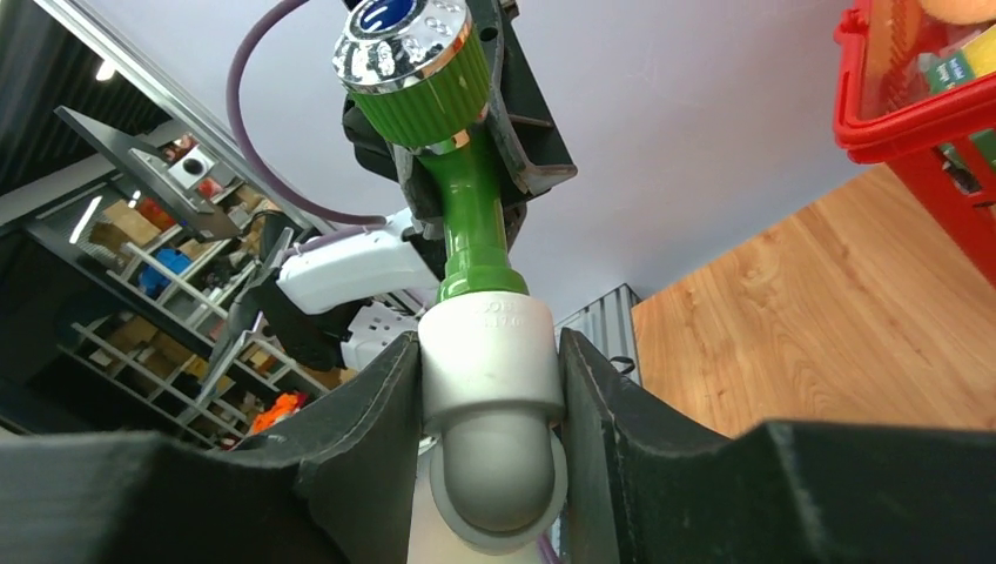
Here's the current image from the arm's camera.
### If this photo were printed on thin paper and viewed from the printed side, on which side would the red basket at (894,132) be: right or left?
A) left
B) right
B

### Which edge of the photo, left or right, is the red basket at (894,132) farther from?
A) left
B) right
A

